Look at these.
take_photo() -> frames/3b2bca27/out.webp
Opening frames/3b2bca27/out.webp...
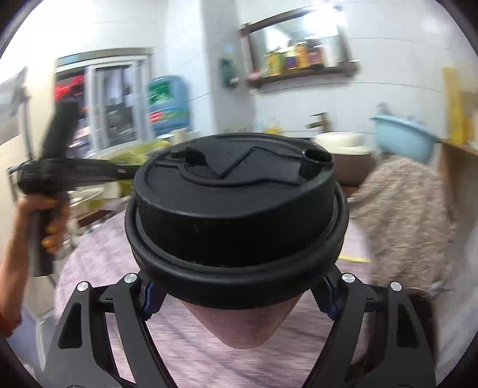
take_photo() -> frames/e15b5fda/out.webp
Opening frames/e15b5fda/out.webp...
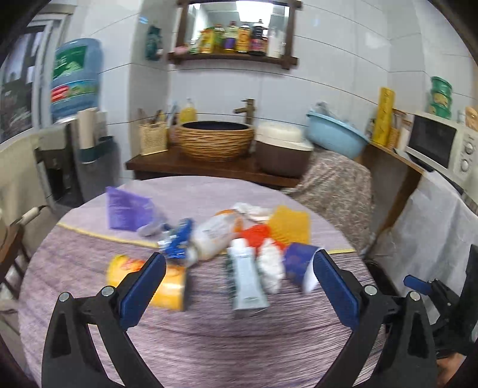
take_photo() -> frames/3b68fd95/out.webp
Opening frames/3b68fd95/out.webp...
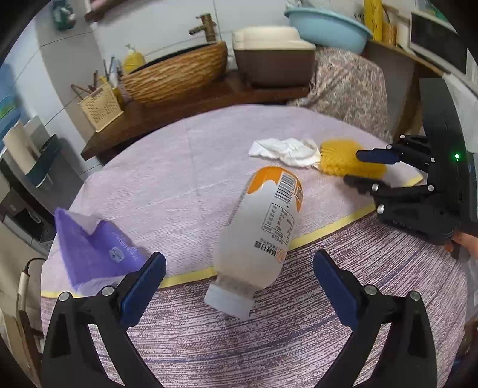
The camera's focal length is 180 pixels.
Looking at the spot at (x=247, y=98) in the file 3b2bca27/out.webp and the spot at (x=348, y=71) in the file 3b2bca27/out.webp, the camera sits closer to the spot at (x=348, y=71) in the file 3b2bca27/out.webp.
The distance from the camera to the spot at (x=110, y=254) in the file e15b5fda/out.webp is 287 mm.
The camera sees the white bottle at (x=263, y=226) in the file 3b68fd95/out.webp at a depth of 140 mm.
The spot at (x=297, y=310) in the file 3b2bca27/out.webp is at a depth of 201 mm.
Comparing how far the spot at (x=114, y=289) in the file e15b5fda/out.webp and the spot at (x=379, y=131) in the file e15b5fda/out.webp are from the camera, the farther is the spot at (x=379, y=131) in the file e15b5fda/out.webp.
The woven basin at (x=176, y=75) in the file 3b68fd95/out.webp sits 395 mm from the camera.
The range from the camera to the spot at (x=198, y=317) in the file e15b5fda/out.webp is 224 mm.
